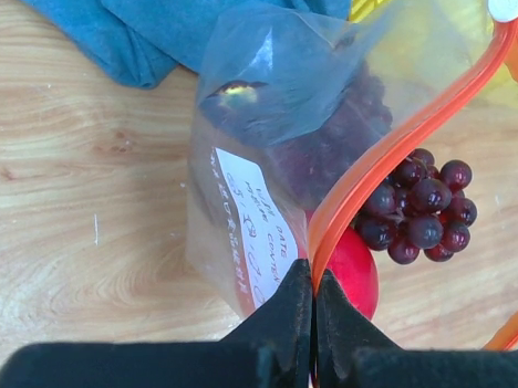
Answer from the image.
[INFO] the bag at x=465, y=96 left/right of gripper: right
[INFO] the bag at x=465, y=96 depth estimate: 12.9 centimetres
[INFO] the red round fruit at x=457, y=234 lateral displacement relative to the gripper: right by 7.7 centimetres
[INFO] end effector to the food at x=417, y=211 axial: 7.2 centimetres
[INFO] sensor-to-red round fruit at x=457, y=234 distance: 23.6 centimetres
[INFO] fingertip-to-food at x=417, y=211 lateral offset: right by 5.4 centimetres
